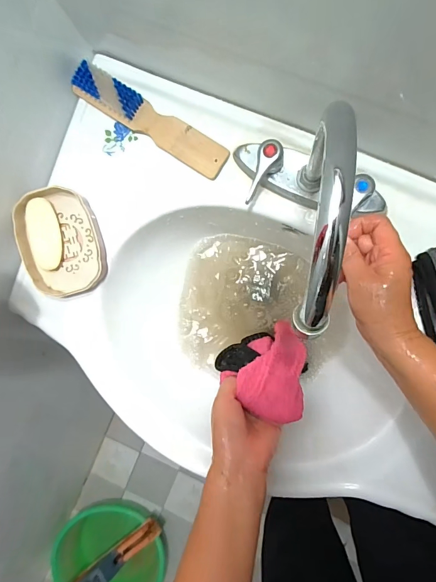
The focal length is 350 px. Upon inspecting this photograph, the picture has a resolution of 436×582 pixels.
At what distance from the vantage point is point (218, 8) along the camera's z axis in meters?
0.451

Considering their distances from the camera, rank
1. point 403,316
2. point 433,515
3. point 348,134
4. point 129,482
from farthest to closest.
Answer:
point 129,482
point 433,515
point 403,316
point 348,134

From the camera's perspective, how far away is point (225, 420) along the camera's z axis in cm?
37.7

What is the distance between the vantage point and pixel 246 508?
1.104ft

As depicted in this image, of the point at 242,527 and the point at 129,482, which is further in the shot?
the point at 129,482

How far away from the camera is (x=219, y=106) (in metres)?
0.427

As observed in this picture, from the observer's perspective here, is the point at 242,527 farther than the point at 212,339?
No

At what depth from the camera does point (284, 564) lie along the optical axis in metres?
0.562

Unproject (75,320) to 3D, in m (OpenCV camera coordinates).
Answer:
(-0.191, 0.039, 0.475)

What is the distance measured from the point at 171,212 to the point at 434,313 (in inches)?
13.03

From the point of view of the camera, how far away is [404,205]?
39.7cm

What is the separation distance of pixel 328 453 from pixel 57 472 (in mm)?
991

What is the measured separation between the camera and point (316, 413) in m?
0.482

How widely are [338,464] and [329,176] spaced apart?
0.381m

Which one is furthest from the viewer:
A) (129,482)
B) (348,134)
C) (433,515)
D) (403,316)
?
(129,482)

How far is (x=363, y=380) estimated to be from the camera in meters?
0.466

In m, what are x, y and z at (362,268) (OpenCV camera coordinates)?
(0.138, -0.022, 0.337)

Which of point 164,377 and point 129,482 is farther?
point 129,482

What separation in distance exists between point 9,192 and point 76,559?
1329 mm

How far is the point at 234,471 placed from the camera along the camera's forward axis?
0.350 meters

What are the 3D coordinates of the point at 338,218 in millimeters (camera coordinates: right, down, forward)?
(64, -39, 189)

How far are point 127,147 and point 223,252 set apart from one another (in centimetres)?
19.2

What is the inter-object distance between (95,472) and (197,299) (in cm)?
106.3
